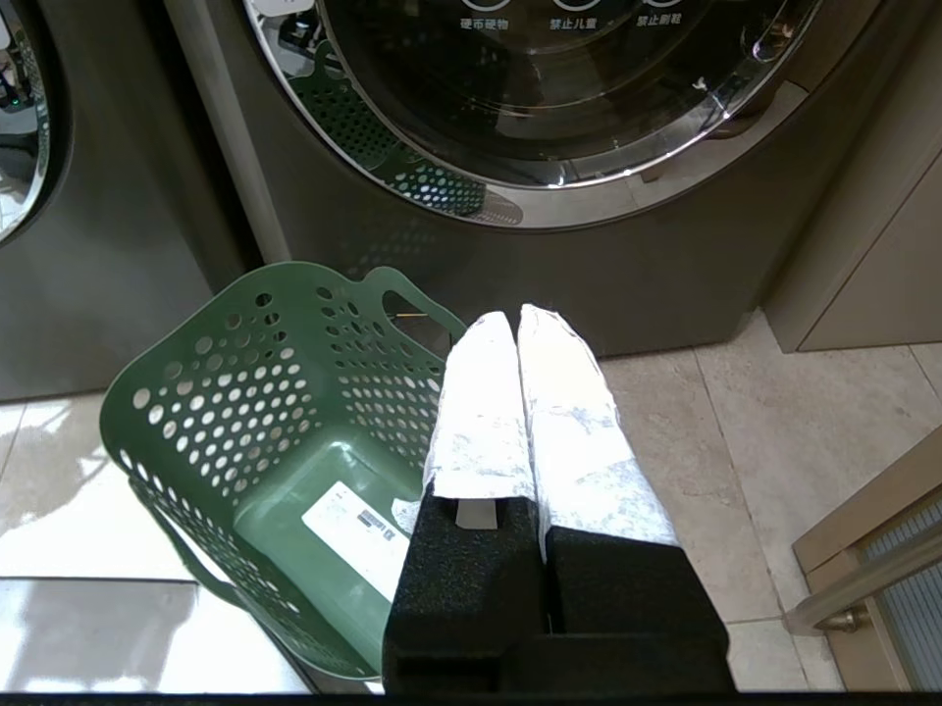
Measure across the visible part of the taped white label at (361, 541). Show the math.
True size: about 6.9 cm
Endpoints: (344, 560), (383, 517)
Size in pixels = sqrt((383 - 344)^2 + (560 - 517)^2) = 58 px
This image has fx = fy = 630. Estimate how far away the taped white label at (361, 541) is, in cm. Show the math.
Depth = focal length * true size / size in pixels = 630 * 6.9 / 58 = 74.9 cm
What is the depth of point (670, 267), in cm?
76.2
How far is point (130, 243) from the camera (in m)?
0.69
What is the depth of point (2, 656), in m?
0.70
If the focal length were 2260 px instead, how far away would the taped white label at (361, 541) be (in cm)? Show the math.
Depth = focal length * true size / size in pixels = 2260 * 6.9 / 58 = 268.9 cm
